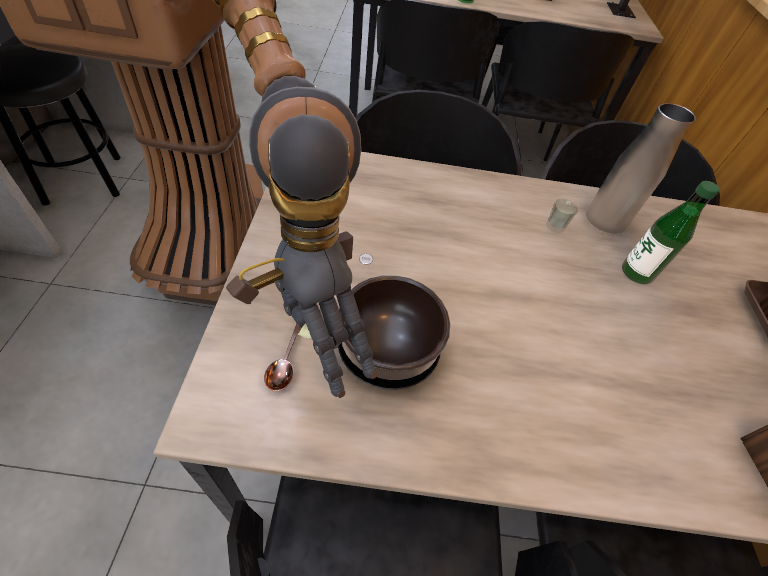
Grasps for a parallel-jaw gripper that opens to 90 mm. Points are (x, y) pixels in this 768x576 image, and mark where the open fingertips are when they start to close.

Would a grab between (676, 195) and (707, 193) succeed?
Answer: Yes

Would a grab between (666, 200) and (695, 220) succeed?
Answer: No

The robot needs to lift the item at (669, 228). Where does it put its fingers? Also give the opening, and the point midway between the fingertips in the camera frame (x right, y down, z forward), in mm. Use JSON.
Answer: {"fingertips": [[680, 192], [709, 212]], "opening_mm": 54, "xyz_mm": [508, -139, 728]}

